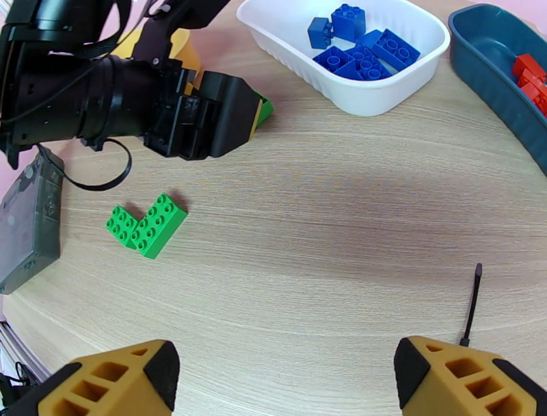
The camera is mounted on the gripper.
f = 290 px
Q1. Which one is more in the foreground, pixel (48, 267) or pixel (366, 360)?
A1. pixel (366, 360)

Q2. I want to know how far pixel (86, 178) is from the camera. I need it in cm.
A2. Roughly 36.2cm.

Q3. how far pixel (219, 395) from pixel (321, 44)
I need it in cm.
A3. Somewhere around 39.8cm.

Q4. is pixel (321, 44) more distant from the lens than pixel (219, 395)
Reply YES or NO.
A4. YES

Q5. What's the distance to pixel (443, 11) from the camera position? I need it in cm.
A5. I'd estimate 29.4cm.

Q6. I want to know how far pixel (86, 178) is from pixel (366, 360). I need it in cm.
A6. It comes to 44.0cm.

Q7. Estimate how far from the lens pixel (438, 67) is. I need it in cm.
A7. Close to 26.8cm.

